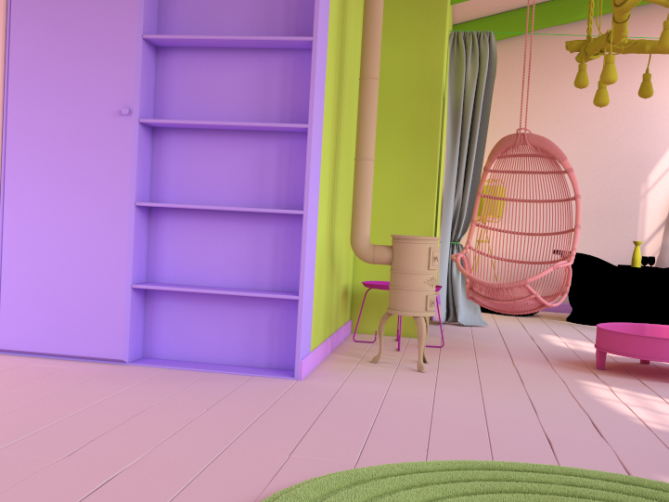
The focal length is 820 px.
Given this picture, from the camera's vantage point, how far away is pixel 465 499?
99.1 inches

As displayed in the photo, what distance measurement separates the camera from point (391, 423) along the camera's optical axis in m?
3.66

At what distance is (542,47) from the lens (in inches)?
378

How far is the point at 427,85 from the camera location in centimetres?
656

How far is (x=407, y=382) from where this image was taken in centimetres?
467

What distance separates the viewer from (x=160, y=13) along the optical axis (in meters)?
4.84

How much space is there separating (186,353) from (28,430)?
173 centimetres

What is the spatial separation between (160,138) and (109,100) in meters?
0.38

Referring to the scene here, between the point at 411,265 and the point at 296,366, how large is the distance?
1036mm

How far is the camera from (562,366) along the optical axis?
18.4 ft

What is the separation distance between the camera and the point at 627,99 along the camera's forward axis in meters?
9.47

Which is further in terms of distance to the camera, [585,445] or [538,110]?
[538,110]

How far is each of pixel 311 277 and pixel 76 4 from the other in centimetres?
205

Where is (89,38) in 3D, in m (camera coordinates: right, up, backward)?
(-1.39, 1.20, -4.63)

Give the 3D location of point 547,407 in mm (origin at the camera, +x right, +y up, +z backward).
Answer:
(1085, -799, -4220)

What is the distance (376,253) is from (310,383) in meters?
1.09

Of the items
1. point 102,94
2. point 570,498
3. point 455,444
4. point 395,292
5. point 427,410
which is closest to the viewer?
point 570,498

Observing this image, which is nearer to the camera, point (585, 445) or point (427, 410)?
point (585, 445)

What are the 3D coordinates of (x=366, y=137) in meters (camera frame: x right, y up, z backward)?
(0.20, 0.71, -5.19)

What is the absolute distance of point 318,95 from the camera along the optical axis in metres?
4.59

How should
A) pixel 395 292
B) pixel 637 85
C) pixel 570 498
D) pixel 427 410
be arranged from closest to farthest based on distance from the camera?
pixel 570 498 < pixel 427 410 < pixel 395 292 < pixel 637 85

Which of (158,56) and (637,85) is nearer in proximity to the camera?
(158,56)

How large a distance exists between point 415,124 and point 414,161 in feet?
0.96
